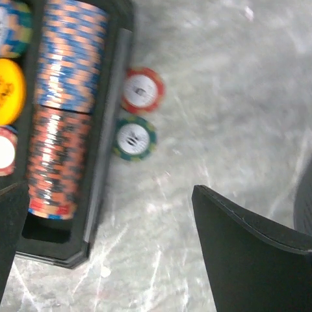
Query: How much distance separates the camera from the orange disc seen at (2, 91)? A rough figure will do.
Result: I'd say 0.19 meters.
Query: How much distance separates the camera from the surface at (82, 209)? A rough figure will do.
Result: I'd say 0.21 meters.
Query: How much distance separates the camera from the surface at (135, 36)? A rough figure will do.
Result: I'd say 0.24 meters.
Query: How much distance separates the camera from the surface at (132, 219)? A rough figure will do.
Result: I'd say 0.27 meters.
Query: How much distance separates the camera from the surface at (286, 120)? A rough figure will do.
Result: I'd say 0.26 meters.
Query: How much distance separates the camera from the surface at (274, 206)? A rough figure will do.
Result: I'd say 0.27 meters.
